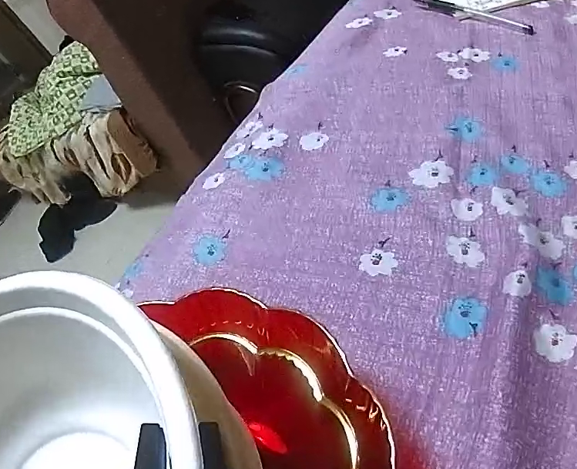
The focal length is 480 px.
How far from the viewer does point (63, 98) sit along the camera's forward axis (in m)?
1.664

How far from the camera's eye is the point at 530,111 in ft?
0.927

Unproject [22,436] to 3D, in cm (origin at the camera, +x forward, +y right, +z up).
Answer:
(14.9, -10.1, -7.7)

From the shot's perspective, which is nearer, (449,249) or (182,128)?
(449,249)

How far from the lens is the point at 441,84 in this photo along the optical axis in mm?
332

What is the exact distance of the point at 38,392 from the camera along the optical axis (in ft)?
0.491

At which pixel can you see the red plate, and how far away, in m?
(308,401), 0.177 m

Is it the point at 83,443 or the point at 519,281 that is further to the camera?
the point at 519,281

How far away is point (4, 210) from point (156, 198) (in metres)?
1.344

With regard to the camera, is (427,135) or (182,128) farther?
(182,128)

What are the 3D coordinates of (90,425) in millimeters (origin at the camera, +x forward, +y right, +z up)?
(149, -70, -68)

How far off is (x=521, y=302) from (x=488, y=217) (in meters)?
0.056

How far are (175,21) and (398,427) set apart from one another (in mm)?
1312

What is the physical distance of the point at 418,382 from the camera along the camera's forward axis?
7.70 inches

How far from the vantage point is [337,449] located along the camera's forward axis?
6.31 inches

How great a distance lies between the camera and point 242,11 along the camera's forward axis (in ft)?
4.140

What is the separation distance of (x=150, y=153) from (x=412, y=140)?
4.328 ft

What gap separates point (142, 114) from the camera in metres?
1.364
